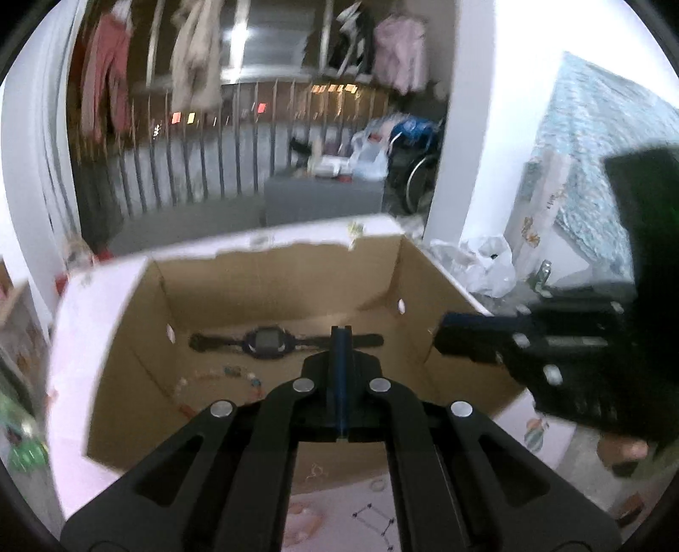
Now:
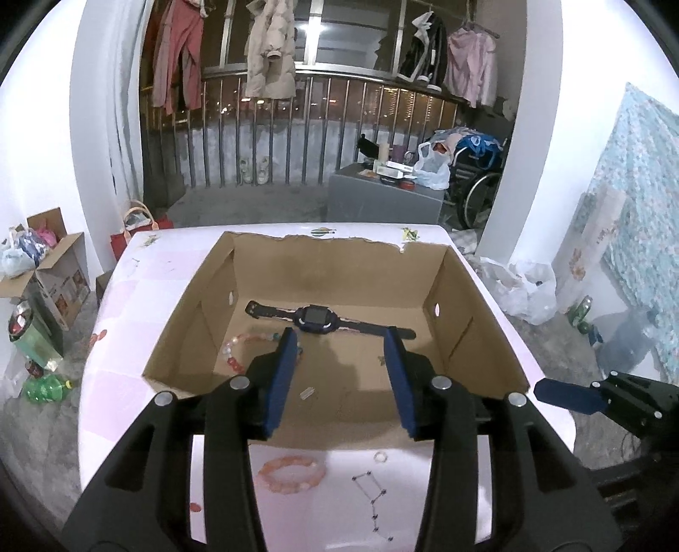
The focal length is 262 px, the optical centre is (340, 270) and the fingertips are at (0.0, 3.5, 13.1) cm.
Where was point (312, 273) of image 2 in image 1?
[255, 289]
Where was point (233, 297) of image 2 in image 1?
[173, 333]
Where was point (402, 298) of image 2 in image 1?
[360, 300]
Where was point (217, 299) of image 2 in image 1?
[154, 339]
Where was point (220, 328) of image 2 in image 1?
[165, 370]
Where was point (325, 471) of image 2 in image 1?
[321, 514]
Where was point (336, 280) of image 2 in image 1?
[283, 293]
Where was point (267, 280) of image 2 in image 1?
[207, 306]
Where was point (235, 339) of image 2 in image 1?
[183, 381]
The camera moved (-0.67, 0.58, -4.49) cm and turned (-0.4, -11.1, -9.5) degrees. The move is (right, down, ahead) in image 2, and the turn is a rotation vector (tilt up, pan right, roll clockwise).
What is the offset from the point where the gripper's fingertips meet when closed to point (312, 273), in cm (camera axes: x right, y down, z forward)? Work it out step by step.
In image 1: (255, 289)
Lens distortion: small
Without the rotation = (255, 289) rotated by (0.4, 11.1, 9.5) degrees = (307, 277)
Disparity in x = 307 - 312 = -5 px, too small to triangulate
Depth by eye: about 34.4 cm
Right of the camera = (x - centre x) * depth / focal length = (312 - 340) * 34.4 / 262 = -3.7 cm
Down from the camera = (y - centre y) * depth / focal length = (273 - 270) * 34.4 / 262 = 0.4 cm
Offset = (right, down, depth) - fingertips = (-3.7, 0.4, 34.4) - (0.0, 3.5, 13.1) = (-3.7, -3.1, 21.3) cm
Would closing now pinch that exact spot? no
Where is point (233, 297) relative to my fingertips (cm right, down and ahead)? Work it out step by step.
In image 1: (173, 333)
Lens distortion: too large to triangulate
Depth by eye: about 33.6 cm
Right of the camera: about -14.7 cm
Down from the camera: about 3.8 cm
Offset = (right, down, depth) - fingertips = (-14.7, 3.8, 33.6) - (0.0, 3.5, 13.1) = (-14.7, 0.3, 20.5) cm
Would closing now pinch that exact spot? no
